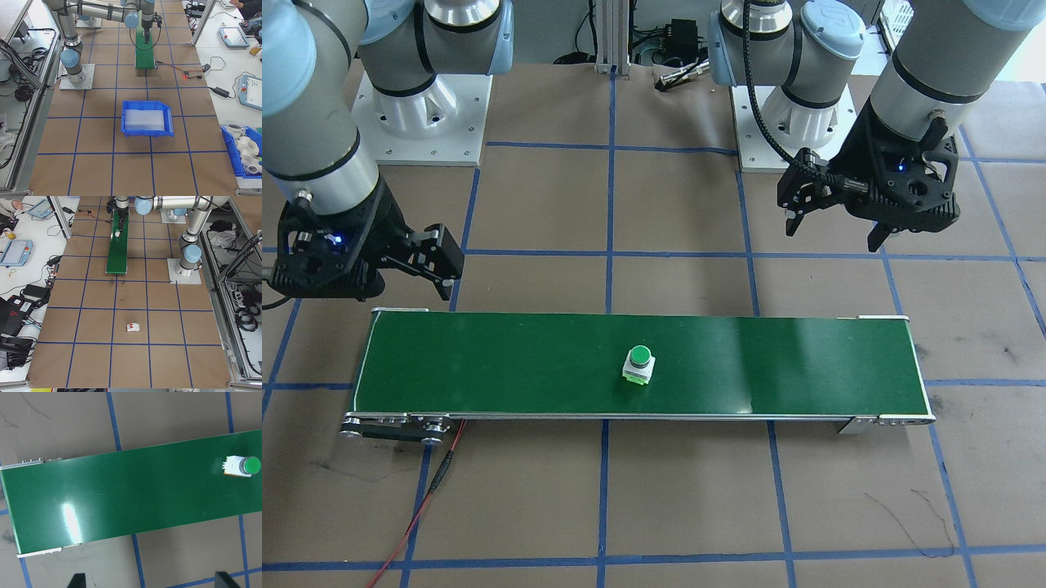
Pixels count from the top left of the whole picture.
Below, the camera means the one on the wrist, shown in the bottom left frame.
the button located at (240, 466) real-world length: 6.2cm
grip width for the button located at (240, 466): 3.4cm
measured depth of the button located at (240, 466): 35.3cm
